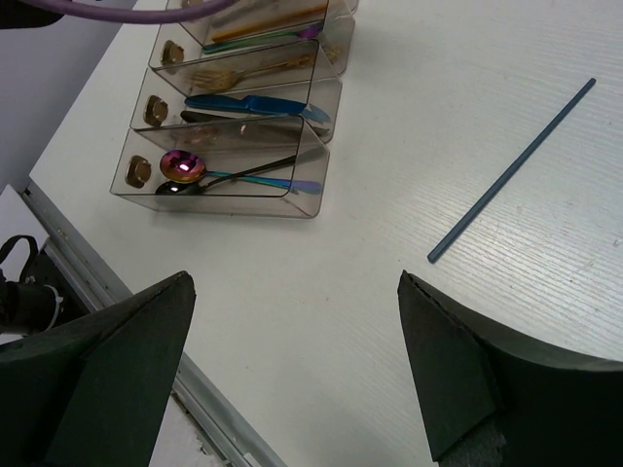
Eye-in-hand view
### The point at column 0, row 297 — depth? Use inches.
17 in

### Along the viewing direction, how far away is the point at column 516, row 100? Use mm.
315 mm

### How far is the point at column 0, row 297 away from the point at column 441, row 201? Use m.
0.48 m

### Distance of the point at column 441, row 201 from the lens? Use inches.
13 in

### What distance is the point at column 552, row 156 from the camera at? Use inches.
11 in

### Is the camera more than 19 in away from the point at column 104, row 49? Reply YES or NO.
YES

